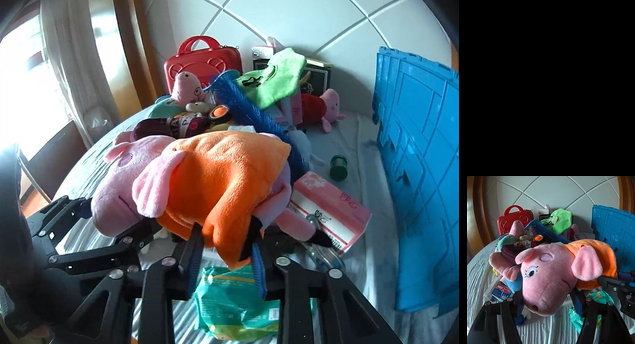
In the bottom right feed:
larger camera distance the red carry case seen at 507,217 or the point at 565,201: point at 565,201
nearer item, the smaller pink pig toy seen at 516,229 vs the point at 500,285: point at 500,285
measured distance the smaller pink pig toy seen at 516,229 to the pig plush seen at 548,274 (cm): 33
